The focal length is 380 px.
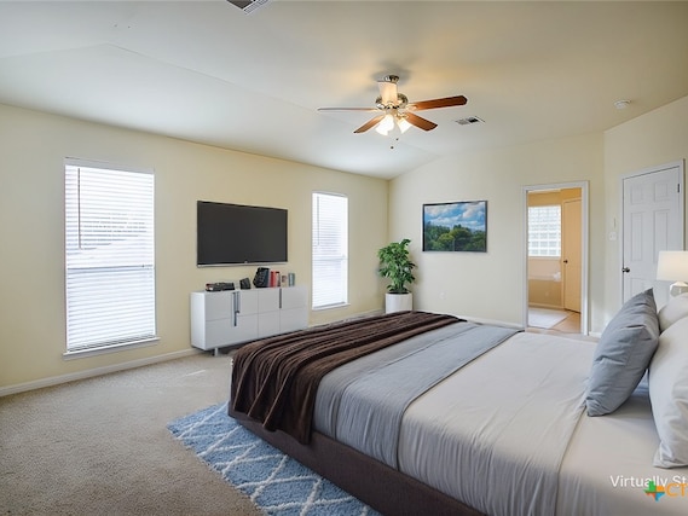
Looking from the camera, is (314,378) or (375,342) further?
(375,342)

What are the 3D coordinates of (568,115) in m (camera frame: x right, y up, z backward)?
(2.64, 1.67, -4.32)

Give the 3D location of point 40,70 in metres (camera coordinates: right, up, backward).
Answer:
(-2.34, 1.45, -3.04)

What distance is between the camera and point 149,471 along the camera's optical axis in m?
2.24

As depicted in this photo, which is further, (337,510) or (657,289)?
(657,289)

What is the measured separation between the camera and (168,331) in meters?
4.43

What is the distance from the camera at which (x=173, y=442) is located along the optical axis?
256 cm

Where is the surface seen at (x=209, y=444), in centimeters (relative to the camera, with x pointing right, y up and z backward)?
(-87, -121, -251)

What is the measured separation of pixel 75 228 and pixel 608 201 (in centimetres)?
619

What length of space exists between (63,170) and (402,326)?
3.47 metres

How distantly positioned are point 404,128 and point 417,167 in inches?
132

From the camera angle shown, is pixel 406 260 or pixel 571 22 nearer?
pixel 571 22

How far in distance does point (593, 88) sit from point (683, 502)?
12.3 feet

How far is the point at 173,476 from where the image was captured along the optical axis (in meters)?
2.19

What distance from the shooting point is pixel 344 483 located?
6.29ft

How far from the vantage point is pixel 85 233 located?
3.86 m

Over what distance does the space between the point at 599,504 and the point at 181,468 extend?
6.97ft

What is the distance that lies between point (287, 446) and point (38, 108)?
3.64 metres

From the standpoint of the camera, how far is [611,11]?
241 centimetres

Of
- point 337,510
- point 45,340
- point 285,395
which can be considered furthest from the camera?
point 45,340

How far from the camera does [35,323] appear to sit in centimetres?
359

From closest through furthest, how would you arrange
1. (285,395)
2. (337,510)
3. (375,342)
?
1. (337,510)
2. (285,395)
3. (375,342)

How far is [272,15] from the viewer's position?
8.31 ft
